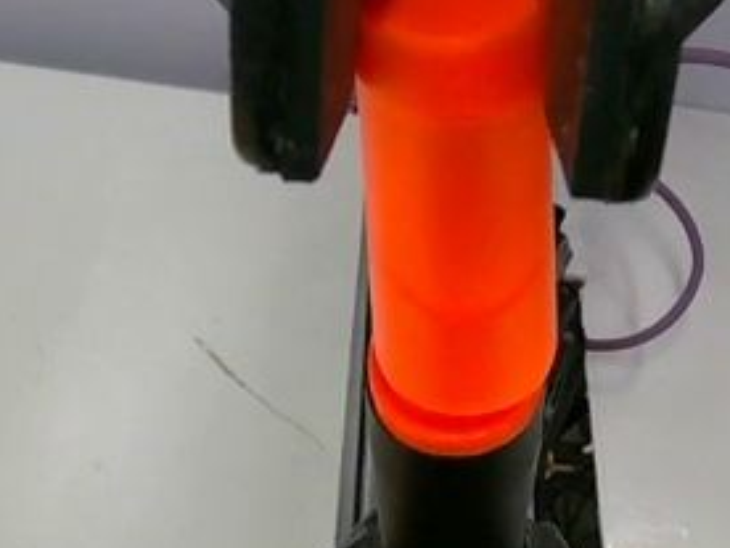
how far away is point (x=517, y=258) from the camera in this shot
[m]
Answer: I'd estimate 0.082 m.
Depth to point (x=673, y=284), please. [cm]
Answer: Around 65.4 cm.
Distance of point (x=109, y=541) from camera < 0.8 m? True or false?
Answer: True.
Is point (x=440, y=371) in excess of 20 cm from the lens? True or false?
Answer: False.
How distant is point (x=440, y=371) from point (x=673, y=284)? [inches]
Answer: approx 23.6 in
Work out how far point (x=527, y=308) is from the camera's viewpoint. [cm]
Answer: Maybe 8.5 cm.
